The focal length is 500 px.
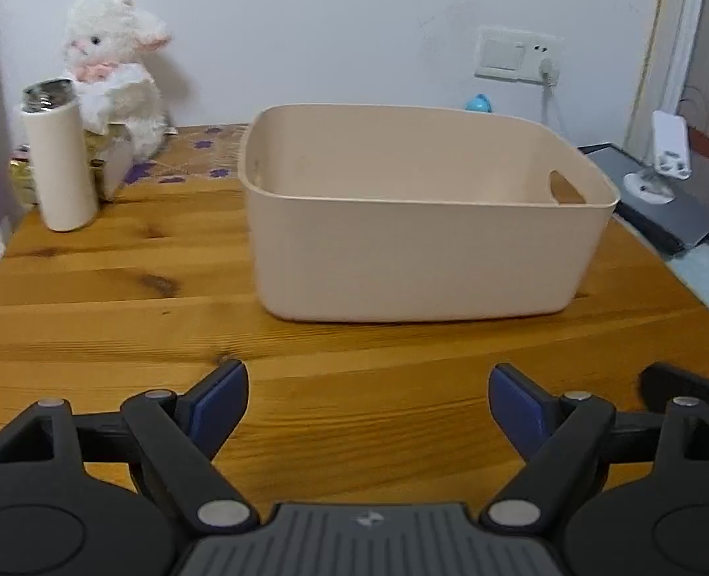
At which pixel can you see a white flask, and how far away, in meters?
[58,156], 0.423 meters

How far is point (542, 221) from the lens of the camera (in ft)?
1.093

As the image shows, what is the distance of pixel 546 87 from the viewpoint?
823mm

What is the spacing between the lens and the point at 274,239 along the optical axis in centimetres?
33.1

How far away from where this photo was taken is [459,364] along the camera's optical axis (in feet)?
1.222

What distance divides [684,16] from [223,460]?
1085 mm

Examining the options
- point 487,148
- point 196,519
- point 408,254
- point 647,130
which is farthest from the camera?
point 647,130

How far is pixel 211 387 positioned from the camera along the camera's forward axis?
12.3 cm

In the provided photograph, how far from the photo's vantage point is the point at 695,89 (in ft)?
2.553

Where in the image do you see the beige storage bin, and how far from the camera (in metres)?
(428, 215), 0.318 metres

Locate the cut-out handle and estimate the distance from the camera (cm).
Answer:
(566, 185), 46.0 cm

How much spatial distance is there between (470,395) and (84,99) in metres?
0.528

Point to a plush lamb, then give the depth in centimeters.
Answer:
[117, 63], 54.5 centimeters

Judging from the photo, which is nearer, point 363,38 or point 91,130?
point 91,130

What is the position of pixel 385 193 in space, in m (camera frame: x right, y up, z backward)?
(0.033, 0.102, -0.530)

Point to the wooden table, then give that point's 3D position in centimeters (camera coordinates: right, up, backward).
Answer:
(117, 321), at (-19.7, -3.1, -37.9)

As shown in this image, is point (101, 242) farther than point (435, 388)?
Yes

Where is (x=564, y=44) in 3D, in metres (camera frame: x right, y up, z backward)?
(0.386, 0.444, -0.773)

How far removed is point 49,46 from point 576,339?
795mm

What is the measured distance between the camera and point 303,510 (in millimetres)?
64

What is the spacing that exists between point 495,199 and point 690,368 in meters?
0.283

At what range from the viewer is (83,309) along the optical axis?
38.5 centimetres
